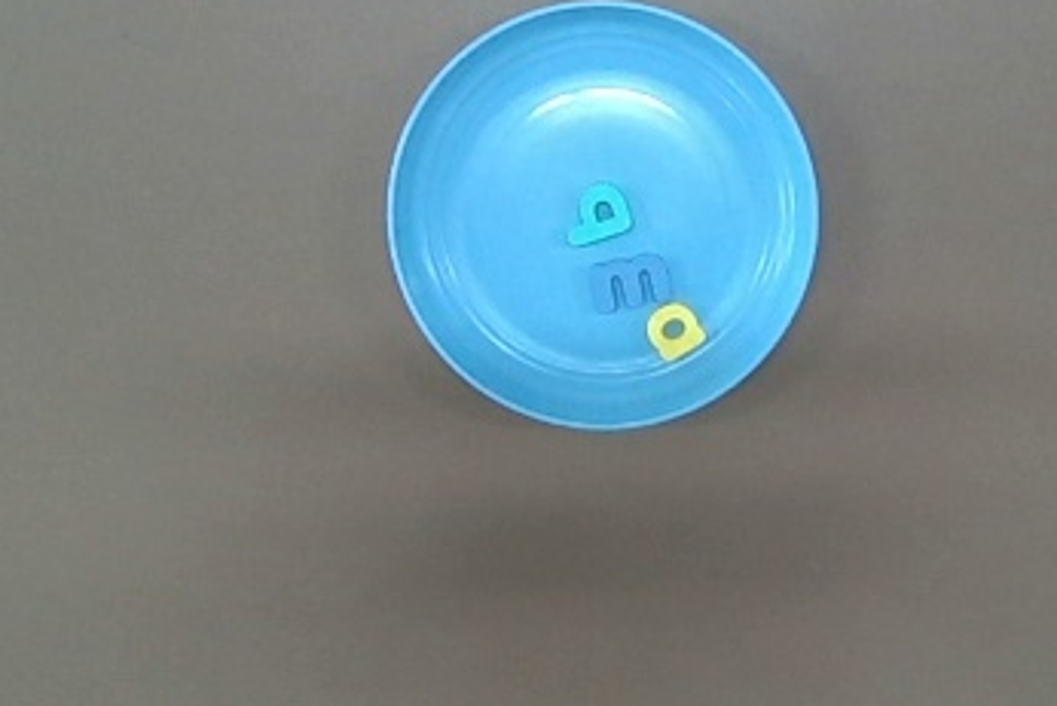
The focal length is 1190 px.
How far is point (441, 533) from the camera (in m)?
0.595
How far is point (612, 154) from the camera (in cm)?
55.4
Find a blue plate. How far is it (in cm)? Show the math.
Position in the image: (606, 197)
Endpoints: (389, 215), (817, 215)
Size in the image = 817 - 389 = 428 px
Actual size ~ 19.6 cm
Depth = focal length * actual size / size in the image = 1190 * 19.6 / 428 = 54.5 cm
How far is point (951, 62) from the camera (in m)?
0.552
